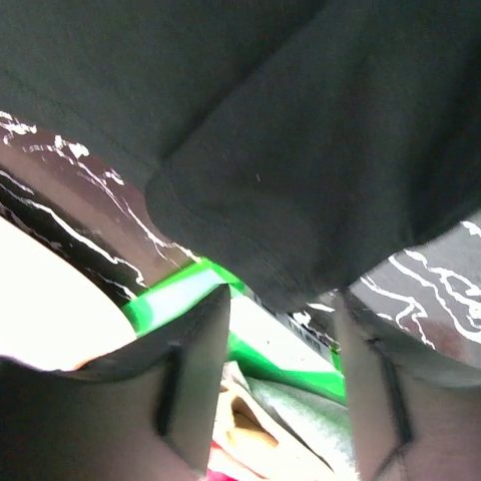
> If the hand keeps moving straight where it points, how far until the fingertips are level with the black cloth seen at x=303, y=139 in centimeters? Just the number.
2.1
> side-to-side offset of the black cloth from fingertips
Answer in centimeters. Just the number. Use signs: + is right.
0.6
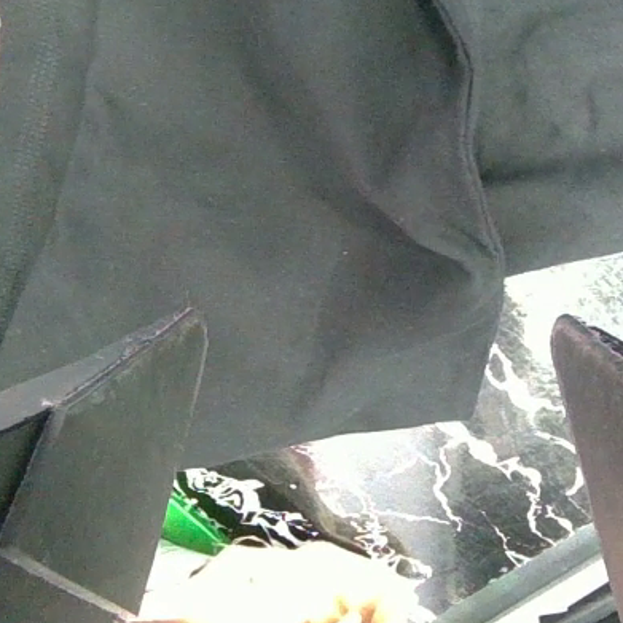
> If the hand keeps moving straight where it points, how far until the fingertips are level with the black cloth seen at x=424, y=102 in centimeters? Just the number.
6.1
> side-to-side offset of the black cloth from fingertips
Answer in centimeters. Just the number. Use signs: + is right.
1.2
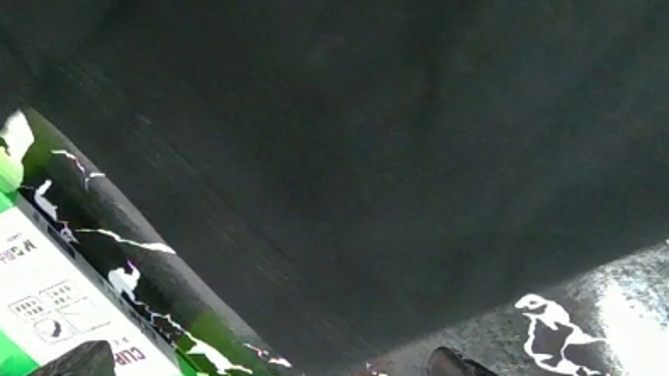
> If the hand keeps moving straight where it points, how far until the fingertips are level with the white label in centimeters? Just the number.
4.6
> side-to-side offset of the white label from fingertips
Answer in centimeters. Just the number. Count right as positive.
-7.8
